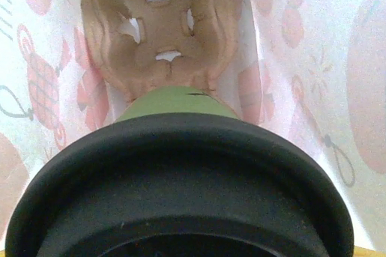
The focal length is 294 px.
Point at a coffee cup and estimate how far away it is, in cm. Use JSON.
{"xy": [180, 182], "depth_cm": 5.4}
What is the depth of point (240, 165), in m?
0.06
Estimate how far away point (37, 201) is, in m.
0.06
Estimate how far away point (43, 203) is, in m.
0.06
